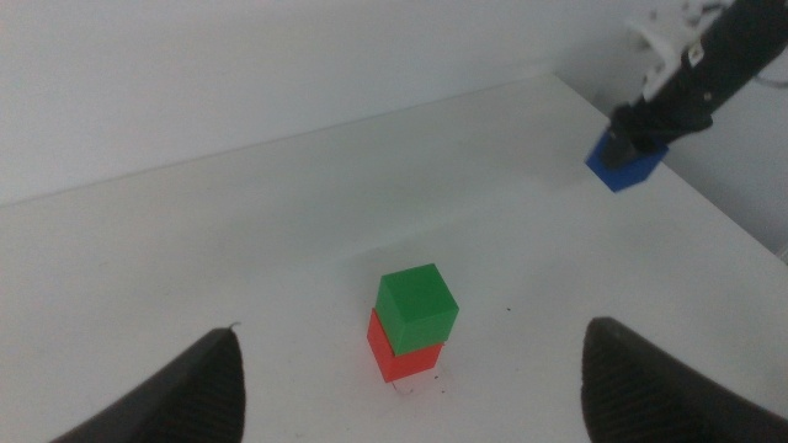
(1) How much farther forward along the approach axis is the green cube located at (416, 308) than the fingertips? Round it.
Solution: 0.30 m forward.
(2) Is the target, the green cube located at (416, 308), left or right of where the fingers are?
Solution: From what I can see, right.
